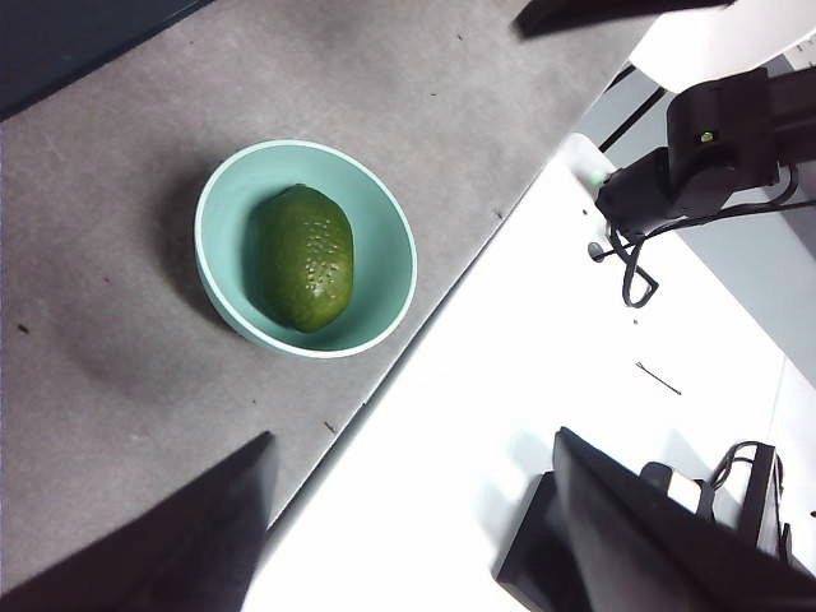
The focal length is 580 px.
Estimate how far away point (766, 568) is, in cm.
7.2
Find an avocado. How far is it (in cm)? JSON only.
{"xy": [298, 259], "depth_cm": 29.7}
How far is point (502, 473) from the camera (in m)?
0.386
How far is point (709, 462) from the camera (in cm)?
50.4
